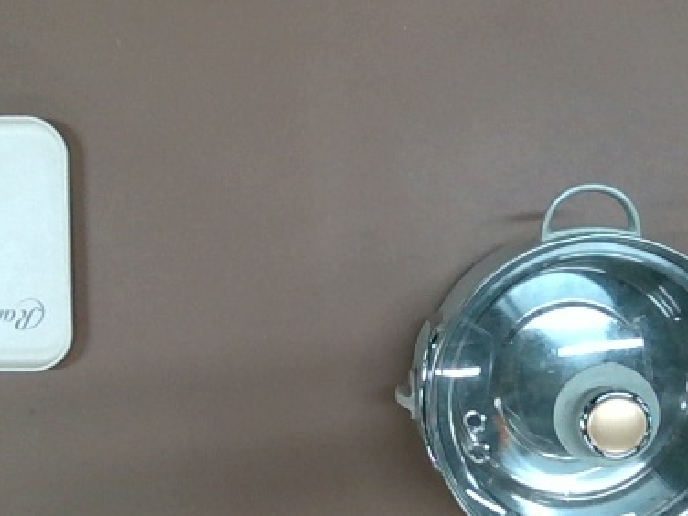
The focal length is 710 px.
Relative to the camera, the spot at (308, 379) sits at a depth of 25.0 in.
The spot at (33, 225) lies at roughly 26.0 in from the camera.
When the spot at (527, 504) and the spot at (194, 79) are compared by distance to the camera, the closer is the spot at (527, 504).
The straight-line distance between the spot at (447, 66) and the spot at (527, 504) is 14.6 in.
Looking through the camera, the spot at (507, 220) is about 24.1 in away.
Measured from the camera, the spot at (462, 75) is 24.3 in away.
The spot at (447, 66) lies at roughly 24.4 in from the camera.
